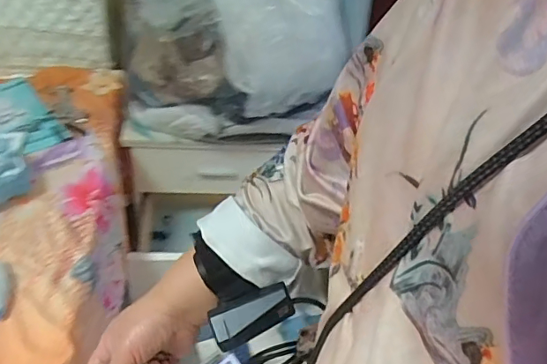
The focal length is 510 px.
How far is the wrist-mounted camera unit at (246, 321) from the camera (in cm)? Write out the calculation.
Edges: (212, 335), (290, 296)
Real span ≈ 7.2 cm
Span in the image = √((290 − 212)² + (335 − 296)²) = 87 px
Distance = focal length × real span / span in the image = 510 × 7.2 / 87 = 42.2 cm
